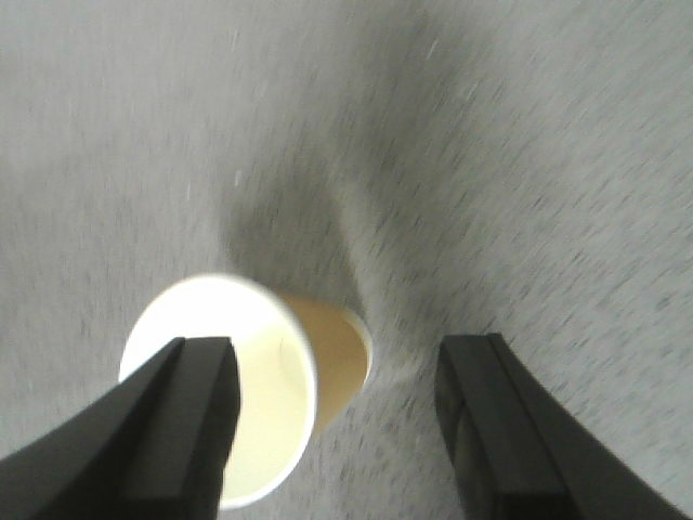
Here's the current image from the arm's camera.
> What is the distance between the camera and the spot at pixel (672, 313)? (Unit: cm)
The spot at pixel (672, 313) sits about 27.9 cm away.
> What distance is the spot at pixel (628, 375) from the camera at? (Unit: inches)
That's 11.1 in.
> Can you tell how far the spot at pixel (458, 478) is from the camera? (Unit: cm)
Its depth is about 9.3 cm.
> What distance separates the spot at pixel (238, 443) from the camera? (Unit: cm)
About 23.3 cm.
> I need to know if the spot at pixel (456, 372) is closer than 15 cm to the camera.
yep
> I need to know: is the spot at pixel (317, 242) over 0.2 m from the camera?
yep
